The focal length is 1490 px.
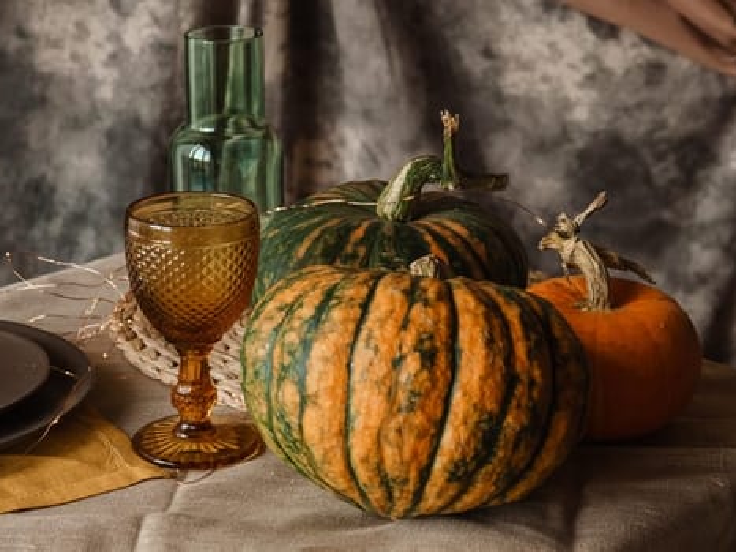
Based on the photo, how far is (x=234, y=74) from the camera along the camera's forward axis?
137cm

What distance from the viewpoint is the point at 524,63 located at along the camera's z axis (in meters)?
1.97

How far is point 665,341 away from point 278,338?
0.97ft

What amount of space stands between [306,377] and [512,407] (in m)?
0.12

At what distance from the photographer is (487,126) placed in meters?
2.02

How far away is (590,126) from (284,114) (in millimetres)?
455

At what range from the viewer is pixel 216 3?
7.02 ft

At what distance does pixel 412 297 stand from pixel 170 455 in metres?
0.24

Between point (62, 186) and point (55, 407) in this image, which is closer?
point (55, 407)

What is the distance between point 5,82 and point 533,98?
81cm

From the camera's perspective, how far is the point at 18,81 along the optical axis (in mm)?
2233

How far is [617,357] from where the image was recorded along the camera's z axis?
3.40 feet

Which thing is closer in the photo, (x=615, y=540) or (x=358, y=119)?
(x=615, y=540)

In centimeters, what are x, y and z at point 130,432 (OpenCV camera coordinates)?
(-17, 12, 109)

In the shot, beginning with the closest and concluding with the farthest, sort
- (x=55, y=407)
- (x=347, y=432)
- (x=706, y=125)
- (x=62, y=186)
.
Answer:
(x=347, y=432), (x=55, y=407), (x=706, y=125), (x=62, y=186)

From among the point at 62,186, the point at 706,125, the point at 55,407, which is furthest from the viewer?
the point at 62,186

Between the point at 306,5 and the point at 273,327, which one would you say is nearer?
the point at 273,327

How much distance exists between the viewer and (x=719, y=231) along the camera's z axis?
76.4 inches

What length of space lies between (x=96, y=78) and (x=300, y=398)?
141cm

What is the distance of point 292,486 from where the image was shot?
39.5 inches

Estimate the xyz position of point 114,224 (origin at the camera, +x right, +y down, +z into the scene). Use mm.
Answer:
(-394, -80, 2298)

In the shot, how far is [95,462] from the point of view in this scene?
1.02 m

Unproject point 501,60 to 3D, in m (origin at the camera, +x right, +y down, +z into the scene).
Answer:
(0.18, -0.28, 1.99)
